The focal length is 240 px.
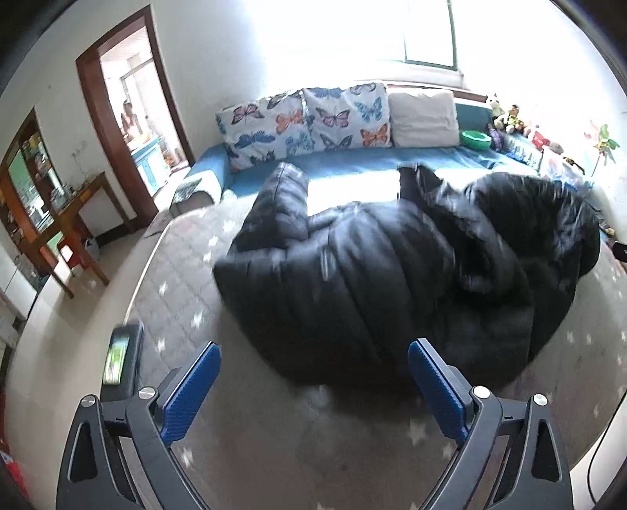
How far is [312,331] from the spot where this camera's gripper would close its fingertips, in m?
0.052

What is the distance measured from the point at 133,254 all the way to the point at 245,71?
1913 mm

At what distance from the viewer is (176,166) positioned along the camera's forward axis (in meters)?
3.135

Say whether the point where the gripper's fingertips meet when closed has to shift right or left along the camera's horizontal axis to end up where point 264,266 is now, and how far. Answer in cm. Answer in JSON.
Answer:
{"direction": "left", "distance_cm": 4.2}

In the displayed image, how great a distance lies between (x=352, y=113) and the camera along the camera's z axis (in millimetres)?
1503

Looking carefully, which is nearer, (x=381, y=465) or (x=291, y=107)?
(x=381, y=465)

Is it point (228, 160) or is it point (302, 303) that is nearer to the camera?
point (302, 303)

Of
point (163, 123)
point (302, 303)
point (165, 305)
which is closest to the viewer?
point (302, 303)

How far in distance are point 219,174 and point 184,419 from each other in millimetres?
1529

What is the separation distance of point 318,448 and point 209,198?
1.278 m

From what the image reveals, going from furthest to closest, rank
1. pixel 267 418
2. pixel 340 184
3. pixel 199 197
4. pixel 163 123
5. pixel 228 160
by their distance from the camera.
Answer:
pixel 163 123, pixel 228 160, pixel 199 197, pixel 340 184, pixel 267 418

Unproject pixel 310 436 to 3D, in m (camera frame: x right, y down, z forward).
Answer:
(-0.004, 0.191, 0.233)

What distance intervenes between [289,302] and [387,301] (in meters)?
0.075

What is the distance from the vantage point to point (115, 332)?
0.336m

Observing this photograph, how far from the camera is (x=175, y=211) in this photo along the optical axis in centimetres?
119.0

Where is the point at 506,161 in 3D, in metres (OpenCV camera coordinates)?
(1.651, -0.938, 1.394)

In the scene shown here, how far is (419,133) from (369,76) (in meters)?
0.702

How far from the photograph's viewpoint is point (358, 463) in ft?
0.660

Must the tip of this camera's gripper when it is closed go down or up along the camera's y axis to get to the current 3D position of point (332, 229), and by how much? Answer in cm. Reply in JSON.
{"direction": "up", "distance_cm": 7.3}

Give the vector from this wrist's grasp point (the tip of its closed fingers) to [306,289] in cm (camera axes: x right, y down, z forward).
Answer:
(-0.5, -2.1, 5.4)

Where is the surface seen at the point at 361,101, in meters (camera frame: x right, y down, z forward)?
(0.357, -1.258, 1.441)

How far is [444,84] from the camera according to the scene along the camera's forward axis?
1590mm

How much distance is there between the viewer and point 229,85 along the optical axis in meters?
1.424

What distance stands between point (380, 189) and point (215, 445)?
0.616 metres

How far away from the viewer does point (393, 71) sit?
5.034 feet

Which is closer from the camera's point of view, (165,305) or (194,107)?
(165,305)

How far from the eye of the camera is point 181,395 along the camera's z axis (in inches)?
2.89
